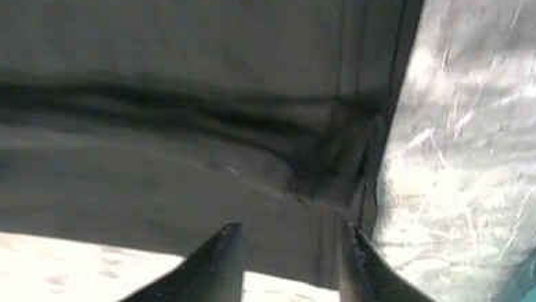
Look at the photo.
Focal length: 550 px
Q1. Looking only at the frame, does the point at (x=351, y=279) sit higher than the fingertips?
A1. No.

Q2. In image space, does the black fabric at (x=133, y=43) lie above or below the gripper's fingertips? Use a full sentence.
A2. The black fabric at (x=133, y=43) appears above the gripper's fingertips in the image.

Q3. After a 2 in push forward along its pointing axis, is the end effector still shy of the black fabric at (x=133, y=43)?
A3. Yes

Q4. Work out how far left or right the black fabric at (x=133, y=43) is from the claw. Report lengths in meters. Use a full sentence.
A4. To line the gripper up with the black fabric at (x=133, y=43), it needs to move 0.056 m left.

